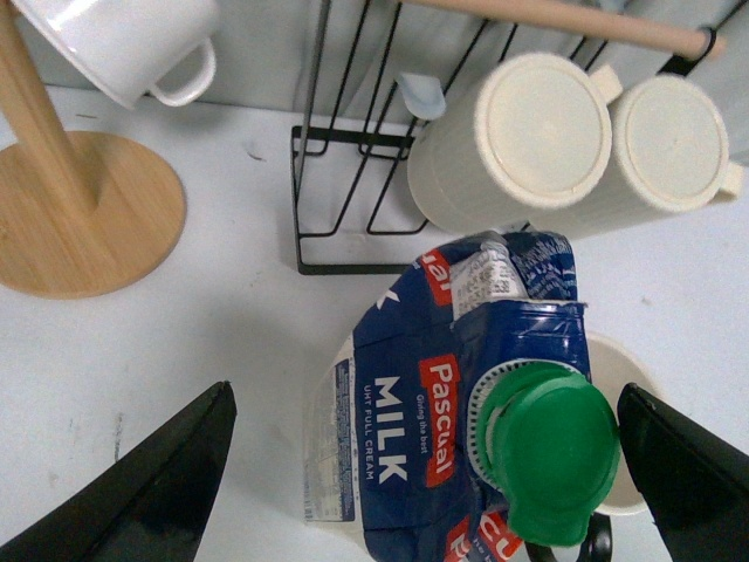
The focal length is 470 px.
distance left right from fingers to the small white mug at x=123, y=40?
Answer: left: 4.6 inches
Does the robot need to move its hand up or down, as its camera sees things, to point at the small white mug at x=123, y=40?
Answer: up
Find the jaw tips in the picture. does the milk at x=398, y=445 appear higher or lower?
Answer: lower
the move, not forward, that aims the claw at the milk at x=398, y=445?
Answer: left: 0.1 inches / down: 1.5 inches
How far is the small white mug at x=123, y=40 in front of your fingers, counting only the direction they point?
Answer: 5.9 inches
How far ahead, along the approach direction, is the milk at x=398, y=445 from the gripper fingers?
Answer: 0.7 inches
